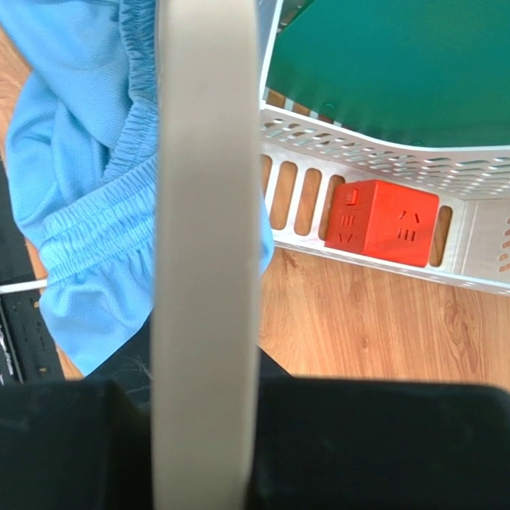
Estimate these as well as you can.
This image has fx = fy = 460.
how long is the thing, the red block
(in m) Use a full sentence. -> From one end to the other, the red block is roughly 0.080 meters.
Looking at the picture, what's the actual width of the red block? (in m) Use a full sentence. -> The physical width of the red block comes out to 0.057 meters.
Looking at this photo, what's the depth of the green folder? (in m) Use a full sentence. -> By my estimate, the green folder is 0.278 meters from the camera.
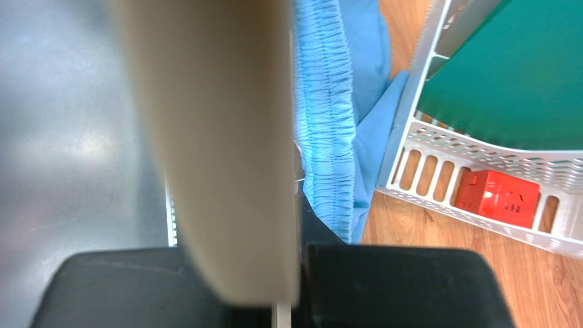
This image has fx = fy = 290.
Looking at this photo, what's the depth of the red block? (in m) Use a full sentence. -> By my estimate, the red block is 0.337 meters from the camera.
